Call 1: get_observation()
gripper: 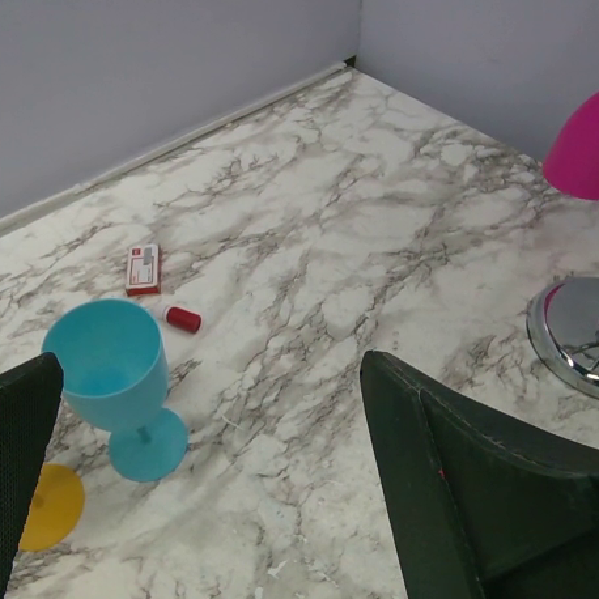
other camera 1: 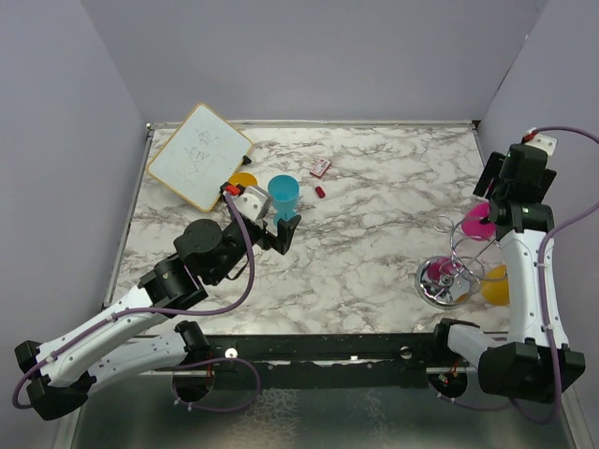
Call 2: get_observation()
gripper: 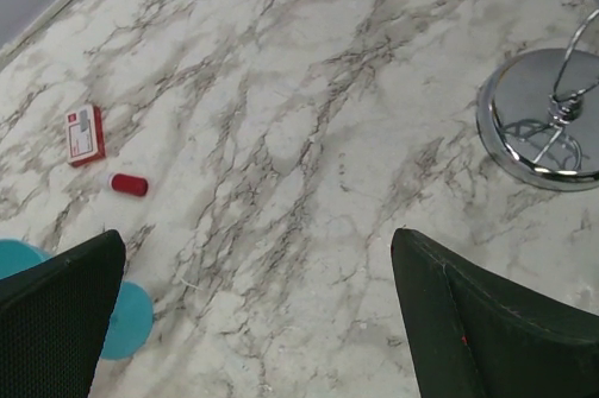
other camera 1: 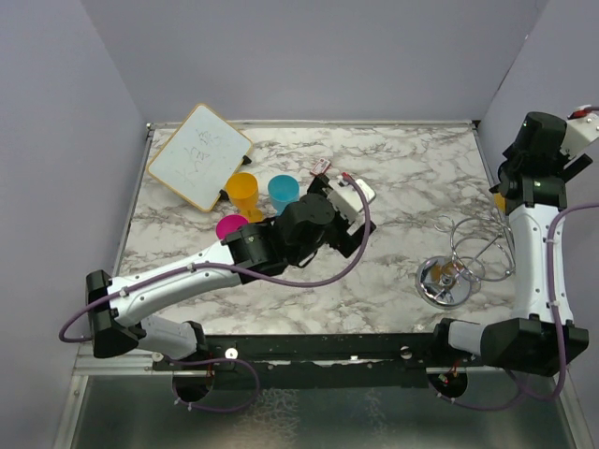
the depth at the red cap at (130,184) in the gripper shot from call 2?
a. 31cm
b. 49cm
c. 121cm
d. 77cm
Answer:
b.
